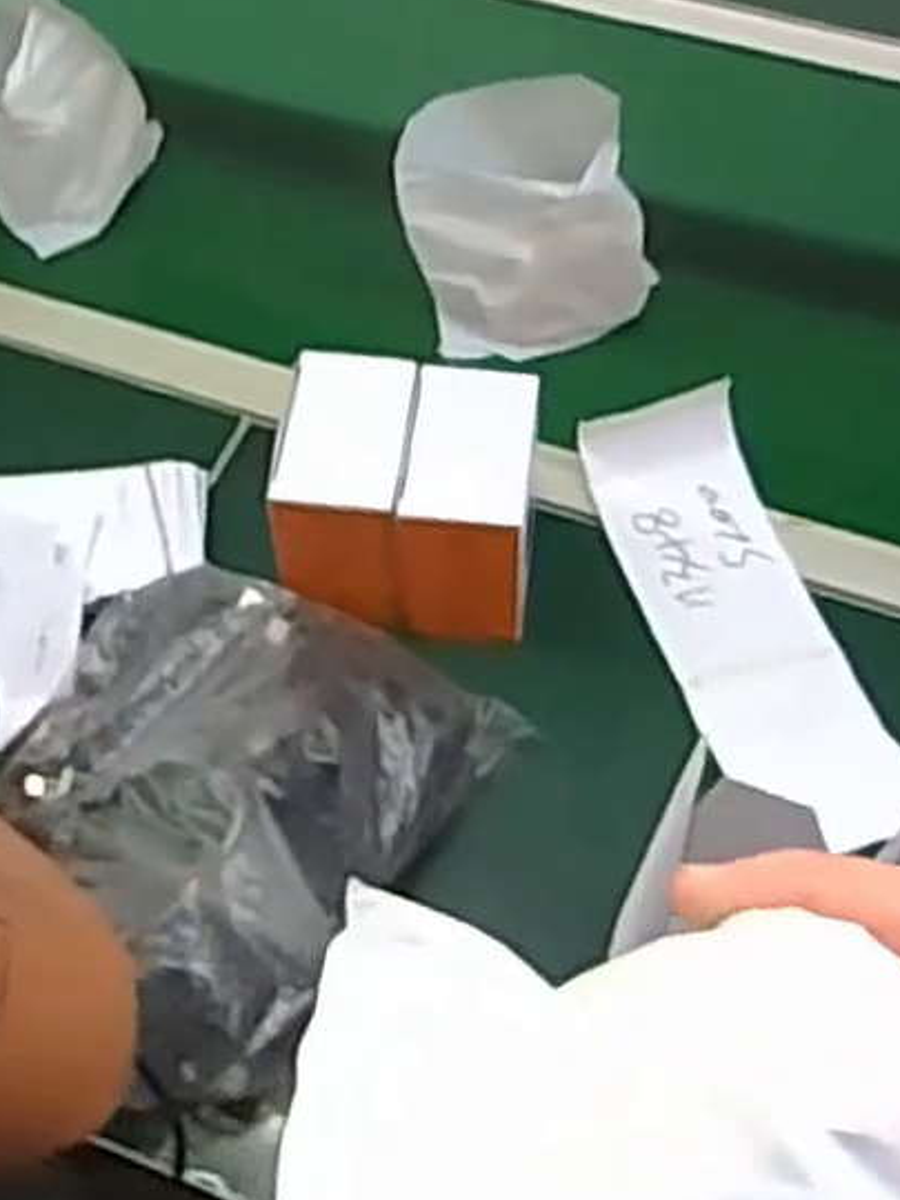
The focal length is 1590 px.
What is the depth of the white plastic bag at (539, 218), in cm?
95.1
